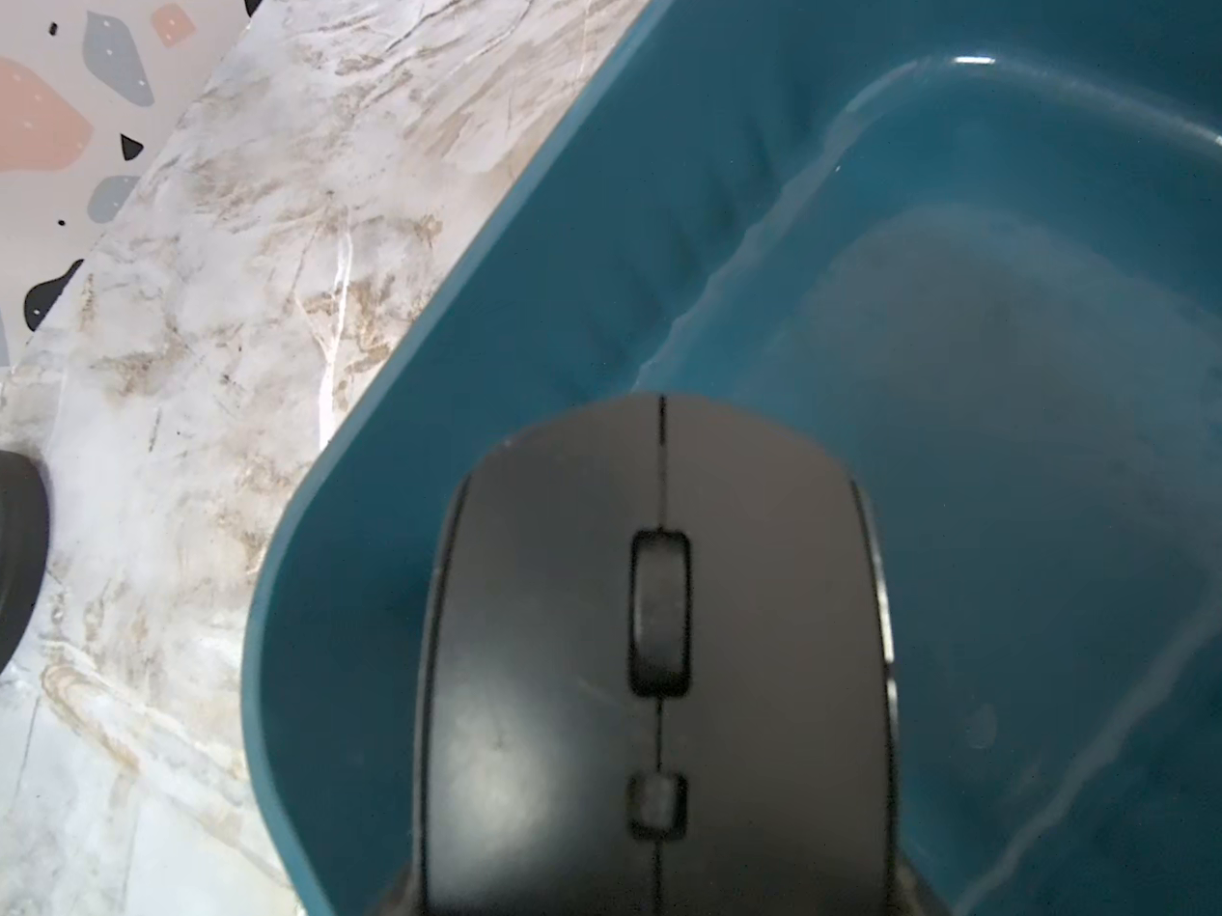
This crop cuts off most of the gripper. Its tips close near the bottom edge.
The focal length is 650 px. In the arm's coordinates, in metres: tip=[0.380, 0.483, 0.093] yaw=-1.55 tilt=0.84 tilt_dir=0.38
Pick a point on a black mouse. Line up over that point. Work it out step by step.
Black mouse: at (654, 792)
Spot straight below the gripper: (661, 876)
Error right in the image ~ 0.013 m
Error up in the image ~ 0.014 m
Image right, in the arm's axes = (cos(yaw), sin(yaw)) = (cos(-1.55), sin(-1.55)) = (0.021, -1.000)
Image up, in the arm's axes = (-sin(yaw), cos(yaw)) = (1.000, 0.021)
Move = error right * image right + error up * image up = 0.013 * (0.021, -1.000) + 0.014 * (1.000, 0.021) = (0.014, -0.013) m
New position = tip + move = (0.380, 0.483) + (0.014, -0.013) = (0.394, 0.470) m
Length of the move = sqrt(0.014**2 + (-0.013)**2) = 0.019 m
Lined up already (within 0.02 m)? 0.019 < 0.02, so yes
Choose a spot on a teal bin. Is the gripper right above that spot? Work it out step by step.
Teal bin: at (1124, 226)
Spot straight below the gripper: (661, 876)
Error right in the image ~ 0.092 m
Error up in the image ~ 0.122 m
Image right, in the arm's axes = (cos(yaw), sin(yaw)) = (cos(-1.55), sin(-1.55)) = (0.021, -1.000)
Image up, in the arm's axes = (-sin(yaw), cos(yaw)) = (1.000, 0.021)
Move = error right * image right + error up * image up = 0.092 * (0.021, -1.000) + 0.122 * (1.000, 0.021) = (0.124, -0.089) m
New position = tip + move = (0.380, 0.483) + (0.124, -0.089) = (0.504, 0.394) m
Length of the move = sqrt(0.124**2 + (-0.089)**2) = 0.153 m
Lined up (within 0.02 m)? 0.153 >= 0.02, so no
